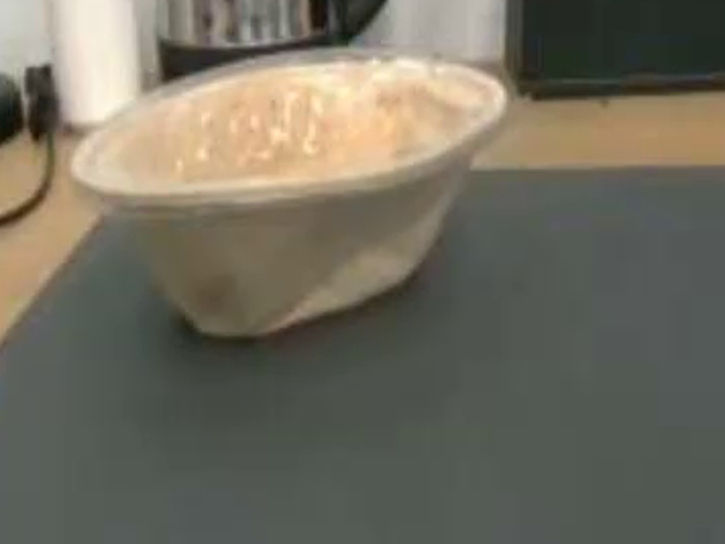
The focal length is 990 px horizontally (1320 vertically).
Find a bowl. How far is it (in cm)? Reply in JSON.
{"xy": [290, 186], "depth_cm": 37.0}
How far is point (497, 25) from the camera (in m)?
0.838
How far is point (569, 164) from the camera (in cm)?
60.7
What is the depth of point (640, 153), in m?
0.613
